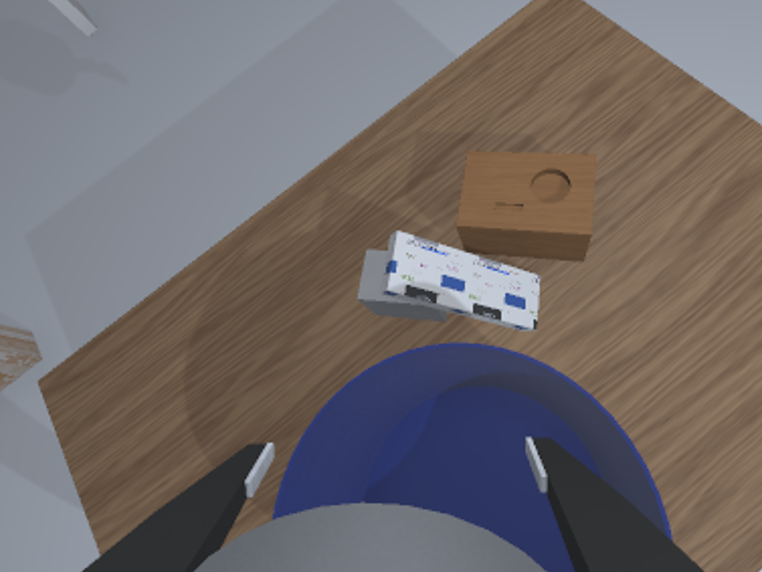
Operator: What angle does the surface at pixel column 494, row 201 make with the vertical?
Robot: About 87 deg.
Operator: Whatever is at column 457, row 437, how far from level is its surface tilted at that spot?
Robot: About 0 deg.
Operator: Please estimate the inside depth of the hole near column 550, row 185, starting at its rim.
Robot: About 1.0cm.
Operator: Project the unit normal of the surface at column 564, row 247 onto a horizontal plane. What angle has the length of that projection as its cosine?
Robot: About 0 deg.
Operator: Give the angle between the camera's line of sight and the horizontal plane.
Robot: About 66 deg.
